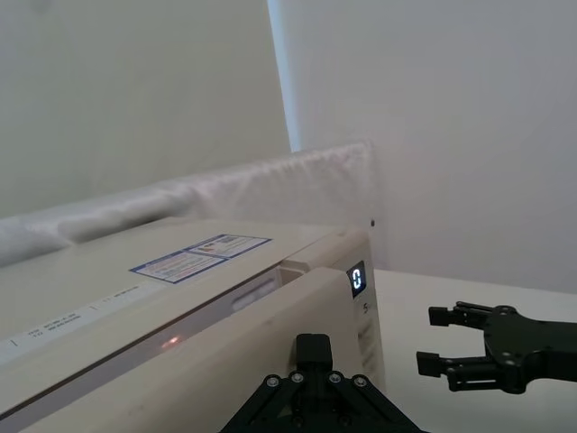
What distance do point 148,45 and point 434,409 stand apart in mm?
662

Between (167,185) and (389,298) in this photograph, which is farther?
(389,298)

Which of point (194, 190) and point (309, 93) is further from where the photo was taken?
point (309, 93)

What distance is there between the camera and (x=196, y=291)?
0.203 metres

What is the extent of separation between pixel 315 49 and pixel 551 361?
809 millimetres

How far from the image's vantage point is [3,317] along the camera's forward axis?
0.208m

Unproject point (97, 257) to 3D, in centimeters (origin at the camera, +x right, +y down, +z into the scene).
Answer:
(-17.3, 3.7, 31.6)

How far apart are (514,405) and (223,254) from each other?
0.354 meters

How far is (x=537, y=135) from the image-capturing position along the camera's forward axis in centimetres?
68.8

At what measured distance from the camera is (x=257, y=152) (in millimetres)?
827

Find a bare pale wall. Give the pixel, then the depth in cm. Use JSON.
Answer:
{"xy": [424, 118], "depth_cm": 79.0}

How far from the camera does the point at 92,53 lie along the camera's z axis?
51.5cm

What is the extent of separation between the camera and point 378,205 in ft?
2.988

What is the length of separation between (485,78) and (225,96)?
1.718 feet

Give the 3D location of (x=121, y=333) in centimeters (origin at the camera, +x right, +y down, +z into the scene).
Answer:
(-8.0, 5.5, 16.6)

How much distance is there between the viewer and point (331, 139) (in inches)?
36.22

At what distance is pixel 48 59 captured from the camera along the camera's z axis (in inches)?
18.47

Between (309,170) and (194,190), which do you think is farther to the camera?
(309,170)
